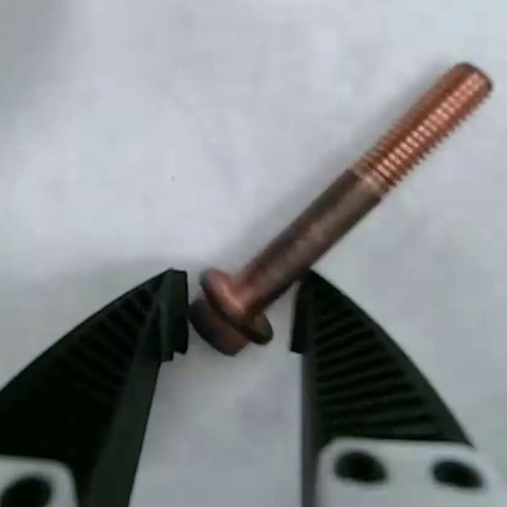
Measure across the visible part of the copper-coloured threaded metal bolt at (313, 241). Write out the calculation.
Real size ≈ 8.0 cm
Edges: (201, 334), (485, 100)
Size in pixels = sqrt((485 - 201)^2 + (334 - 100)^2) = 368 px
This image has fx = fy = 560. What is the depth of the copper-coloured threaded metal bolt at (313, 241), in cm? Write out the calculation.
Distance = focal length * real size / size in pixels = 560 * 8.0 / 368 = 12.2 cm
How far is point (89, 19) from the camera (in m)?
0.115
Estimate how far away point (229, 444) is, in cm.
14.4
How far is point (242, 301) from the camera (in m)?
0.125
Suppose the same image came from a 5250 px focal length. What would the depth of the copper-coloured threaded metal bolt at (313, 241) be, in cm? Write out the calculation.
Distance = focal length * real size / size in pixels = 5250 * 8.0 / 368 = 114.1 cm
